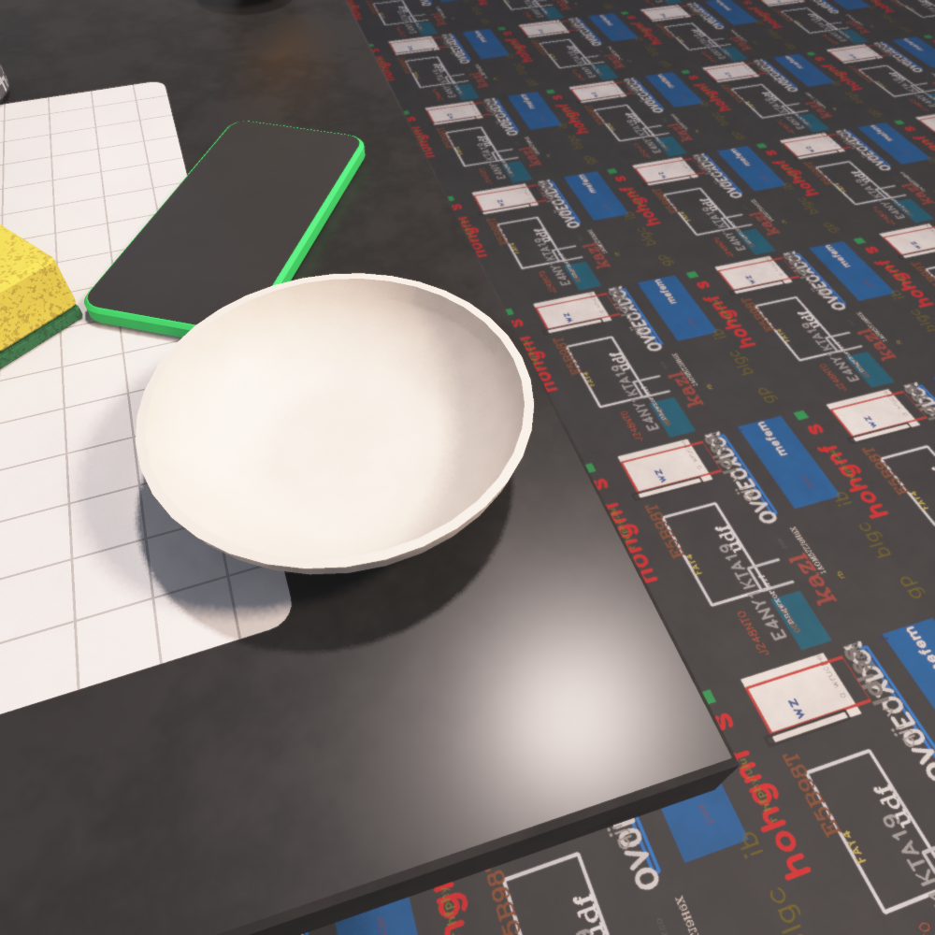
Hey, which is nearer the camera, the bowl at 335,423 or the phone at 228,227? Return JSON.
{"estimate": "bowl"}
What distance separates point 533,349 from the camera (centimeters)? Return JSON.
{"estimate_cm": 137}
Judge whether point 429,272 lies more than 60 cm away from the camera. Return JSON.
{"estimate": false}
Check which of point 181,269 and point 583,449 is farther from the camera. Return JSON.
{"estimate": "point 583,449"}
